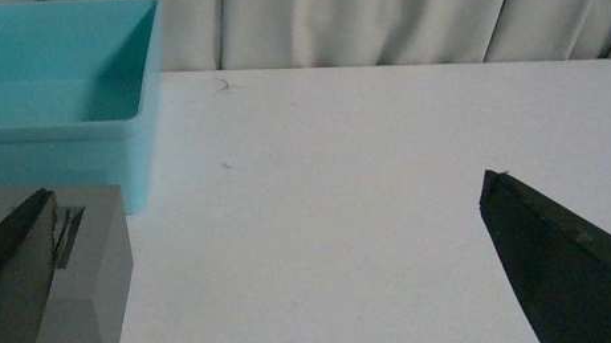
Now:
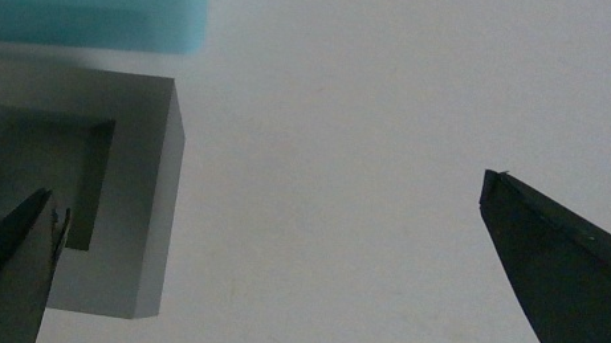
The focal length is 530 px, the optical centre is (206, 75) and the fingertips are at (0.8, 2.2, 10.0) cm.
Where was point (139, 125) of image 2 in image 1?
[99, 209]
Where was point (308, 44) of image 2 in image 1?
[218, 200]
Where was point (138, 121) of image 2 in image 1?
[98, 207]
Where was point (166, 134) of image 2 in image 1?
[114, 213]
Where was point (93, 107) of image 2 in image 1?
[71, 201]
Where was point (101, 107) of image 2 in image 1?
[76, 200]
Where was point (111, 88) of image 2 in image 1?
[83, 192]
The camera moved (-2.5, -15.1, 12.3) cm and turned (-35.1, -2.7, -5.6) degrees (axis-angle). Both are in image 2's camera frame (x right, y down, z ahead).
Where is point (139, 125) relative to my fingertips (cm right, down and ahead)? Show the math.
In image 1: (99, 209)
Lens distortion: small
With the camera's turn undone = (99, 209) rotated by (35.1, 2.7, 5.6) degrees = (125, -137)
Disparity in y = -137 − 125 = -262 px
Pixels from centre = -137 − 75 = -212 px
Depth = (focal length × move down − pixels from centre × move ahead) ÷ disparity = (530 × (-15.1) − (-212) × 12.3) ÷ (-262) = (-8003 − (-2607.6)) ÷ (-262) = -5395.4 ÷ (-262) = 20.6 cm
Right of the camera = (x − centre x) × depth ÷ focal length = (139 − 206) × 20.6 ÷ 530 = -2.6 cm
Down from the camera = (y − centre y) × depth ÷ focal length = (125 − 75) × 20.6 ÷ 530 = 1.9 cm
Offset = (right, down, depth) − fingertips = (-2.6, 1.9, 20.6) − (0.8, 2.2, 10.0) = (-3.4, -0.3, 10.6) cm
Between the fingers? no
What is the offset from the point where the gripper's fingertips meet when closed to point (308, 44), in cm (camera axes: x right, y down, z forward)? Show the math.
In image 1: (218, 200)
Lens distortion: small
With the camera's turn undone = (218, 200) rotated by (35.1, 2.7, 5.6) degrees = (249, -135)
Disparity in y = -135 − 44 = -179 px
Pixels from centre = -135 − 75 = -210 px
Depth = (focal length × move down − pixels from centre × move ahead) ÷ disparity = (530 × (-15.1) − (-210) × 12.3) ÷ (-179) = (-8003 − (-2583)) ÷ (-179) = -5420 ÷ (-179) = 30.3 cm
Right of the camera = (x − centre x) × depth ÷ focal length = (308 − 206) × 30.3 ÷ 530 = 5.8 cm
Down from the camera = (y − centre y) × depth ÷ focal length = (44 − 75) × 30.3 ÷ 530 = -1.8 cm
Offset = (right, down, depth) − fingertips = (5.8, -1.8, 30.3) − (0.8, 2.2, 10.0) = (5.0, -4.0, 20.3) cm
Between the fingers? no
